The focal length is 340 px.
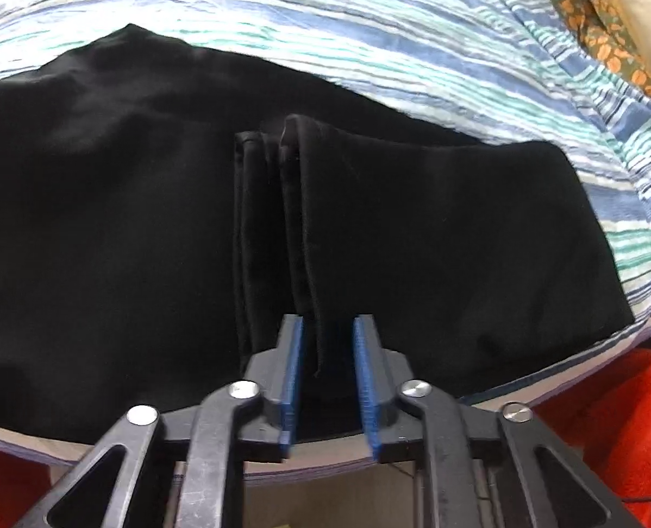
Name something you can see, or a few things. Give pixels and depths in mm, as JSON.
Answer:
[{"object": "striped bed", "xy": [329, 15], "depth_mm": 294}]

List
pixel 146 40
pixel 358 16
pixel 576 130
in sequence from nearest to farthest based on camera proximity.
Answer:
pixel 146 40 → pixel 358 16 → pixel 576 130

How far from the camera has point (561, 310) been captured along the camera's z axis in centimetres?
16.7

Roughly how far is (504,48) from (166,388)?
0.645m

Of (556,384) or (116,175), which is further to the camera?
(556,384)

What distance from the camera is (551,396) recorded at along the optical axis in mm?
189

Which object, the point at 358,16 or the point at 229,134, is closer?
the point at 229,134

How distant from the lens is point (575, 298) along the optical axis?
0.172 meters

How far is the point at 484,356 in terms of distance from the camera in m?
0.147

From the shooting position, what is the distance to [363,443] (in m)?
0.139

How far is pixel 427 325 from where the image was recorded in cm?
14.7

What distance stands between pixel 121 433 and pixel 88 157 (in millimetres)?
135

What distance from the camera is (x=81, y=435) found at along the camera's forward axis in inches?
3.66

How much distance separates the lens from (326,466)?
0.131m

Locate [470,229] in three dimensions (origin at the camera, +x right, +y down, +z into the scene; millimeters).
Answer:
(81, -18, 173)

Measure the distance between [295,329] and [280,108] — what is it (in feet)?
0.438

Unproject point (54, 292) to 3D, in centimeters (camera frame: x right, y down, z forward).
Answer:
(-11.6, 1.5, 10.9)

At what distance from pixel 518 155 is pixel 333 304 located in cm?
17.9
